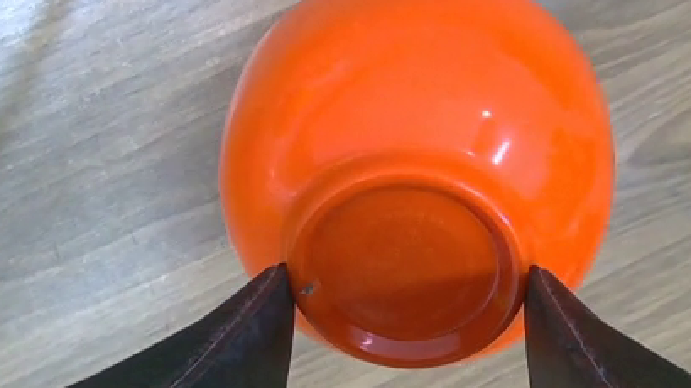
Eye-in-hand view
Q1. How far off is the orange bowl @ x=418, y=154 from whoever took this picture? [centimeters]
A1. About 13.4 cm.

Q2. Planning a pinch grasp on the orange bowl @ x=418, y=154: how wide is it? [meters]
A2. roughly 0.086 m

